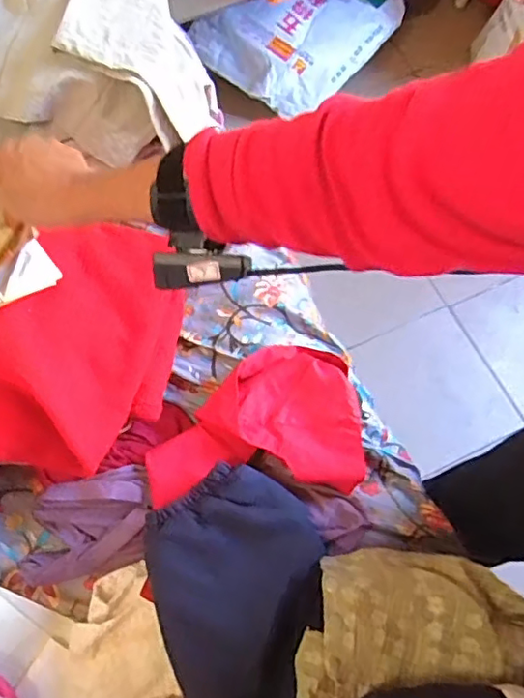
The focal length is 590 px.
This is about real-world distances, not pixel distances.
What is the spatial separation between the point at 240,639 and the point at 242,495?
0.121m

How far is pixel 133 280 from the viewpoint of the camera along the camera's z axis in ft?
2.027

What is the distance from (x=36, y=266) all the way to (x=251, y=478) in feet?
0.948

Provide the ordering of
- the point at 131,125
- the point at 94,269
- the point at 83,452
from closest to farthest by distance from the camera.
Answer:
the point at 83,452 → the point at 94,269 → the point at 131,125

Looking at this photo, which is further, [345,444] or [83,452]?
[345,444]

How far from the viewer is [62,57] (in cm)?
60.9

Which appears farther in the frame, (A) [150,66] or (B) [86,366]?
(A) [150,66]

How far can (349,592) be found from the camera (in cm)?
52.8

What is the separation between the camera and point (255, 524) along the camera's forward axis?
543mm

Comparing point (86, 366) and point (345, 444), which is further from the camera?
point (345, 444)

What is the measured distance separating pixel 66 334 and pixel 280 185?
0.934 feet

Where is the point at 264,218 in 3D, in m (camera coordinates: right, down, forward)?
(-0.002, -0.082, 0.375)

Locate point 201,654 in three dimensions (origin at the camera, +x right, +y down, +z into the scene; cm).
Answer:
(-5.5, 25.3, 48.8)

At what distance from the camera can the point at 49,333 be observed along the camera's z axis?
0.534 meters

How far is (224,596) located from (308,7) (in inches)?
58.37

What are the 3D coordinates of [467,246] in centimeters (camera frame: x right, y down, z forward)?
(9.2, -4.8, 30.0)

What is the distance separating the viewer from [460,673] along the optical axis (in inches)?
21.33

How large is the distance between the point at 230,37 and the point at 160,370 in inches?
46.47

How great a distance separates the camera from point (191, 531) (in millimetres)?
528

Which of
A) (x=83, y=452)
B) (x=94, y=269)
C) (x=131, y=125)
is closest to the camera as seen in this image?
(x=83, y=452)

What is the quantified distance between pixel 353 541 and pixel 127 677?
0.252 meters

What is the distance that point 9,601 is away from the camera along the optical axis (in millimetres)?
521

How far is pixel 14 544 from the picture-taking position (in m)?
0.563
